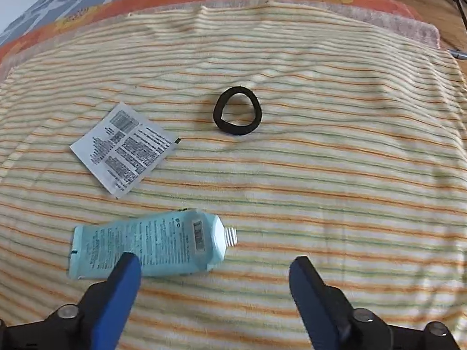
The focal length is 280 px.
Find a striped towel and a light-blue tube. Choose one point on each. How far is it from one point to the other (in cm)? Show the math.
Striped towel: at (300, 186), depth ≈ 16.5 cm
Light-blue tube: at (159, 245), depth ≈ 15.2 cm
Offset in the image plane ≈ 9.0 cm
Depth offset = 16.5 - 15.2 = 1.3 cm
Distance = √(offset in the image plane² + depth offset²) = √(9.0² + 1.3²) = 9.1 cm
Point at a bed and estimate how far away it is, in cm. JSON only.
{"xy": [368, 2], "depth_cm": 30.9}
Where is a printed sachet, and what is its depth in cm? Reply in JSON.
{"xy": [123, 147], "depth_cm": 19.9}
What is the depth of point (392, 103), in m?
0.183
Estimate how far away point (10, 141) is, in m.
0.239
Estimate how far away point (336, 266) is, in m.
0.139
